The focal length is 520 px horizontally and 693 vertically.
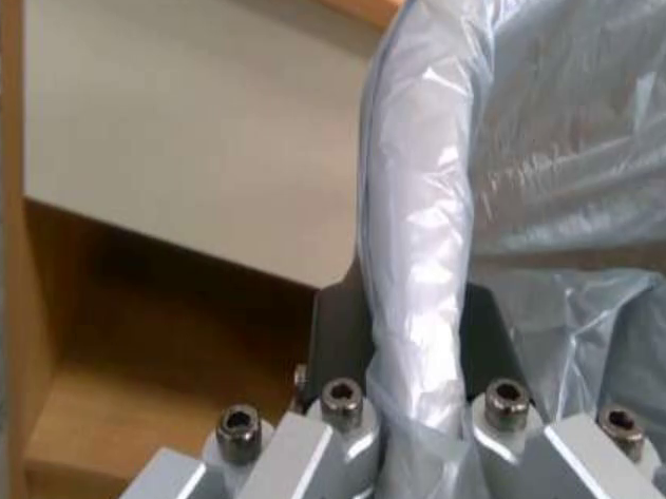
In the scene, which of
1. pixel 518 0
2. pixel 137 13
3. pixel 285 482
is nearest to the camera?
pixel 285 482

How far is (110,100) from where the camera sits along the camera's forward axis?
30.2 cm

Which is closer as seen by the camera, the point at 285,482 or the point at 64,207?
the point at 285,482

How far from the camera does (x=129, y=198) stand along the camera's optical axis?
33.2 cm

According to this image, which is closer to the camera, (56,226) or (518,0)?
(518,0)

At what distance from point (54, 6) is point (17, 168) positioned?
0.09 meters

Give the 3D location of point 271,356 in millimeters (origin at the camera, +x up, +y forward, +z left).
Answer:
(-95, 612, 72)

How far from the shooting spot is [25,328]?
0.38m

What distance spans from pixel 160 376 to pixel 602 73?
1.625 ft

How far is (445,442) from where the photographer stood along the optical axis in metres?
0.09

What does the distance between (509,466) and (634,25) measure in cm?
9.1

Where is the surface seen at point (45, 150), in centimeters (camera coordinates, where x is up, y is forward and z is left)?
(4.5, 31.5, 17.3)

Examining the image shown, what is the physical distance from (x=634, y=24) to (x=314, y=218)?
9.36 inches

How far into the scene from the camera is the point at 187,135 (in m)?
0.31

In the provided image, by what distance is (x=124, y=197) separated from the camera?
0.33 m

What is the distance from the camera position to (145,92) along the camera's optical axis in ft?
0.98

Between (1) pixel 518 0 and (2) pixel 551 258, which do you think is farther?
(2) pixel 551 258

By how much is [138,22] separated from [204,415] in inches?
13.06

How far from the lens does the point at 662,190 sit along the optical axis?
153mm

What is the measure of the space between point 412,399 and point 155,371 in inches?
19.72

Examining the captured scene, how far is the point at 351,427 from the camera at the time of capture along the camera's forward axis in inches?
3.56

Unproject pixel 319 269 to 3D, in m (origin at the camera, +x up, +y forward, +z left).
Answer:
(-0.011, 0.364, 0.009)

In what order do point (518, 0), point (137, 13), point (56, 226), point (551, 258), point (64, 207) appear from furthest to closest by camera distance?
point (56, 226) → point (64, 207) → point (137, 13) → point (551, 258) → point (518, 0)
